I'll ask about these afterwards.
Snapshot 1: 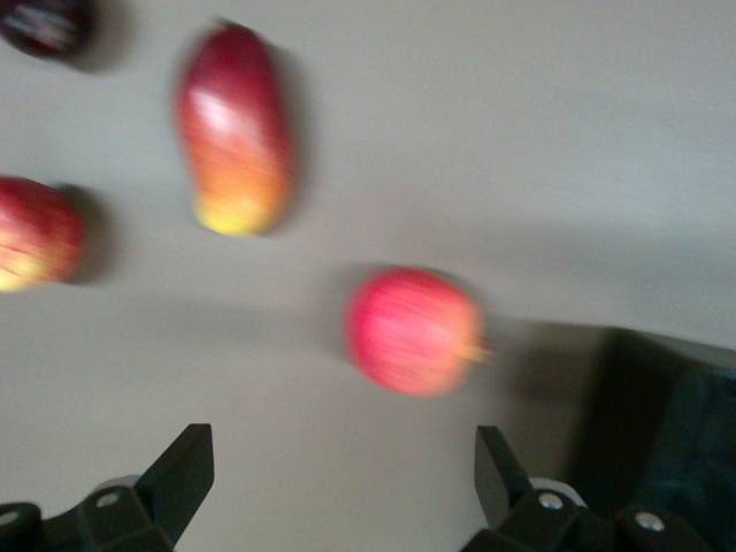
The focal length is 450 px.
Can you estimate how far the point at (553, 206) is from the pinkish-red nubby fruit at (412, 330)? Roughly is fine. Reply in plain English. Roughly 13 centimeters in a straight line.
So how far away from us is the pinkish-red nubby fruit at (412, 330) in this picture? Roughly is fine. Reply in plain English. About 25 centimeters from the camera.
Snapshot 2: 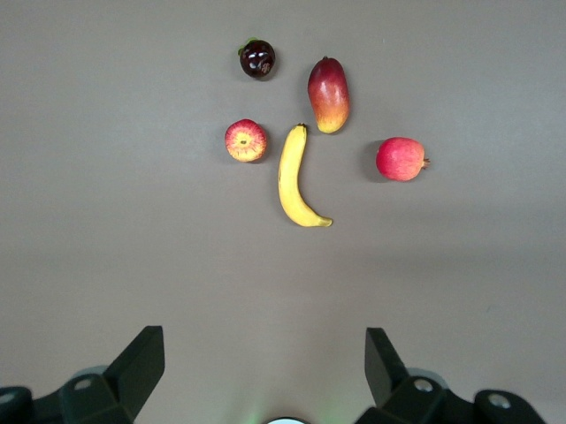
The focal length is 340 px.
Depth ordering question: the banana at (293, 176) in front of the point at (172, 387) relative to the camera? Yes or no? Yes
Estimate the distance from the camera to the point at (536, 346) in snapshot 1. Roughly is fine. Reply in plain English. It's roughly 31 centimeters from the lens.
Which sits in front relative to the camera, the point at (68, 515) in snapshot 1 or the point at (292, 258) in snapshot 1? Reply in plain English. Going with the point at (68, 515) in snapshot 1.
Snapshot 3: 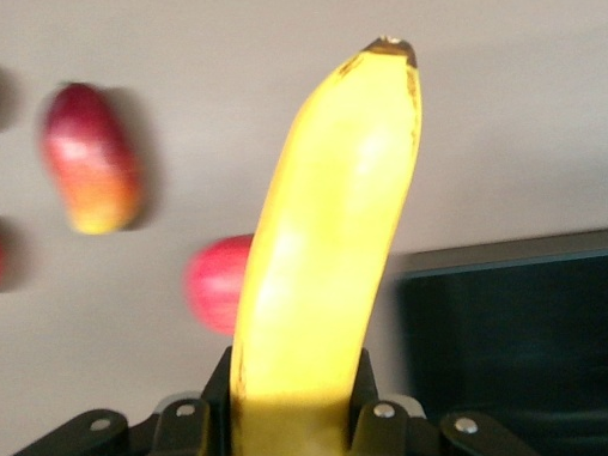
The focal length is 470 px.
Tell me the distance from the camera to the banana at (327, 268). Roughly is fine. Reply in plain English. 13 centimeters, roughly.
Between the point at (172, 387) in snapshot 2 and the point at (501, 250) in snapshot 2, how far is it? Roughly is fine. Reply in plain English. About 73 centimeters, straight-line.
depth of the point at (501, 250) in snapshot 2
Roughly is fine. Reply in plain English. 63 centimeters.
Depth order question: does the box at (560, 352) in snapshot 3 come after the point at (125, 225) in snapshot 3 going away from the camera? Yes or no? No
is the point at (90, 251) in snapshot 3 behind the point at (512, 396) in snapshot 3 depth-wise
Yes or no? Yes
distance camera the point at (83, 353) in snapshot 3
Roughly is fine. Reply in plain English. 44 centimeters.
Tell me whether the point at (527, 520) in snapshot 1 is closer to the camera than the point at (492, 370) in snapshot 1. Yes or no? Yes
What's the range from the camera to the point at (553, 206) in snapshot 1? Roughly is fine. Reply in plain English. 30 centimeters or so.
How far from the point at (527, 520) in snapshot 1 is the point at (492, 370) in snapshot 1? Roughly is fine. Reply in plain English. Somewhere around 23 centimeters.
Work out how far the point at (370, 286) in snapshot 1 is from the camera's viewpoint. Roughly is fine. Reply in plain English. The point at (370, 286) in snapshot 1 sits about 26 centimeters away.
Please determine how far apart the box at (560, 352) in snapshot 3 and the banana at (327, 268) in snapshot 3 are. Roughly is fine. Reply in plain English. approx 30 centimeters
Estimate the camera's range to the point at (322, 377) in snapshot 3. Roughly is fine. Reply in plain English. The camera is 13 centimeters from the point at (322, 377) in snapshot 3.
